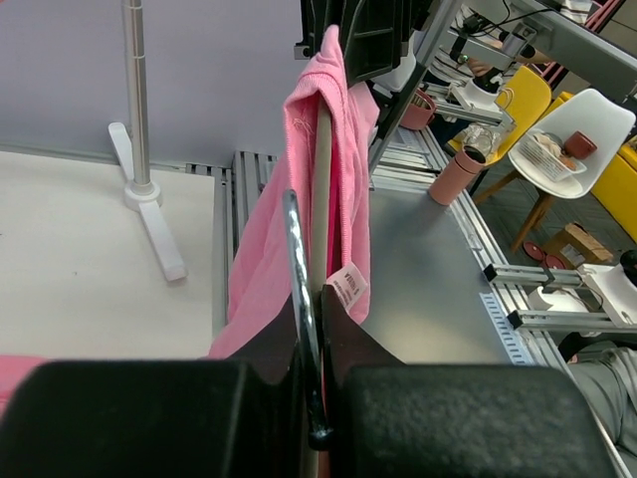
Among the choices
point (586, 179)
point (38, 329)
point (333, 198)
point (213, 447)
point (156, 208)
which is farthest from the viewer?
point (586, 179)

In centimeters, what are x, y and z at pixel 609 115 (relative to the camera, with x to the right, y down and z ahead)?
(139.4, -61.4, 184.6)

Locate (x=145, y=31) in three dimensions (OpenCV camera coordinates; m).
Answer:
(-0.276, -0.334, 0.608)

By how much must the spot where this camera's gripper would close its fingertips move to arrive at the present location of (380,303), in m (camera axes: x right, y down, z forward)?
(0.106, 0.085, 0.518)

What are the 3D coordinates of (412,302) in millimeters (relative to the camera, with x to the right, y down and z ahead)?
(165, 106, 691)

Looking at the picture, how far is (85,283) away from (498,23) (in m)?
0.891

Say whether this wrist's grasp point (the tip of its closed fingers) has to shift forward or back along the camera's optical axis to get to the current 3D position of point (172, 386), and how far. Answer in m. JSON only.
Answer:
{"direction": "back", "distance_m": 0.117}

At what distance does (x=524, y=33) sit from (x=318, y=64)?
80.5cm

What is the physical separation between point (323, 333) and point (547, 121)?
2.446 meters

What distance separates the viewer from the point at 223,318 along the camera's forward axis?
567 mm

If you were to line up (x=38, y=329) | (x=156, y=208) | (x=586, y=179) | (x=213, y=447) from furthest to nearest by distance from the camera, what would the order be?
(x=586, y=179), (x=156, y=208), (x=38, y=329), (x=213, y=447)

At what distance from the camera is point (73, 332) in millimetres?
483

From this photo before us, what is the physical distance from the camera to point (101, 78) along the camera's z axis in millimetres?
651

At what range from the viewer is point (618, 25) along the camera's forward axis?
2.908 m

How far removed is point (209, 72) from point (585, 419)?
749 mm

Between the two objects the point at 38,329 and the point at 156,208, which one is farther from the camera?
the point at 156,208

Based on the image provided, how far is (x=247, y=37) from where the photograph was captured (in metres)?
0.642

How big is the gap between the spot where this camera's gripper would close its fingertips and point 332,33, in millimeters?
131

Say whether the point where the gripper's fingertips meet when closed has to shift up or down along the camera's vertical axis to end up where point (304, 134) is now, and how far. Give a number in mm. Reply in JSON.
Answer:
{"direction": "up", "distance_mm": 68}

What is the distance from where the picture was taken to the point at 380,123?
1.988ft

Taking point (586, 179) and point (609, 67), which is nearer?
point (609, 67)

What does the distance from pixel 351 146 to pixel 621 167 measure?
343.2 cm

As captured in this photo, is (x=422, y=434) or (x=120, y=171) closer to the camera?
(x=422, y=434)

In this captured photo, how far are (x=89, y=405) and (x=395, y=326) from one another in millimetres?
642

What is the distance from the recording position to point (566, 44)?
74.5 centimetres

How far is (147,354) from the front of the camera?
1.623 feet

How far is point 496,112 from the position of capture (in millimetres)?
1332
